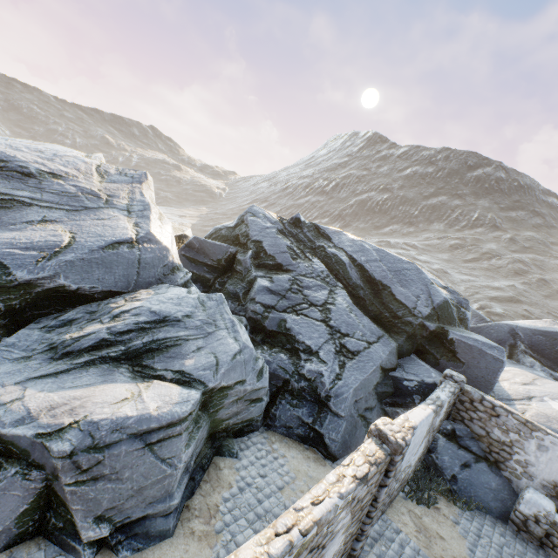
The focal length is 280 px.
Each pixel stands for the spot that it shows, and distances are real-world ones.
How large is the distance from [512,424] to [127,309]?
12.9m

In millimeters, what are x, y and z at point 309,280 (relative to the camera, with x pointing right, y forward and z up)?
(1436, 12945, -61)

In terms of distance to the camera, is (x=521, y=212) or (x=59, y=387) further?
(x=521, y=212)

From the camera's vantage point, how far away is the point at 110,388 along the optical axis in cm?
635

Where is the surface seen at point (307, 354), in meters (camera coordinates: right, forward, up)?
(1.03, 10.16, -2.75)

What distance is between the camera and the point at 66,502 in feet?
16.4

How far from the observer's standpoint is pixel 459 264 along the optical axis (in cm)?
5044

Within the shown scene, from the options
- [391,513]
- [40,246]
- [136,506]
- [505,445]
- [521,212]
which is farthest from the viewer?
[521,212]

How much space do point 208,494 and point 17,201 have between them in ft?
38.2

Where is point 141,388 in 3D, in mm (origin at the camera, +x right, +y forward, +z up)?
(-3238, 6578, -2580)

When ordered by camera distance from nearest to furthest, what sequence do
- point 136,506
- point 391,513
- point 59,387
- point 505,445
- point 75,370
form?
point 136,506 → point 59,387 → point 75,370 → point 391,513 → point 505,445

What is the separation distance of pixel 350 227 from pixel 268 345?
68.5 m

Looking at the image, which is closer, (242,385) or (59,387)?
(59,387)

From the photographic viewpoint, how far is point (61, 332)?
795 cm

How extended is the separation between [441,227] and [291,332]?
234 ft

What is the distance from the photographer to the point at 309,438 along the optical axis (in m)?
9.28

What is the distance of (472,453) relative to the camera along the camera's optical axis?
9.58m

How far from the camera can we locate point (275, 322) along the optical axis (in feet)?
35.8

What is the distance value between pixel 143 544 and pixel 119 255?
313 inches

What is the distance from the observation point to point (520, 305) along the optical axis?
1371 inches

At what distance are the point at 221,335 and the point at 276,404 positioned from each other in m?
3.30

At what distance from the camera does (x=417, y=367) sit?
12023mm

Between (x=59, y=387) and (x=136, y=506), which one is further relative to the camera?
(x=59, y=387)
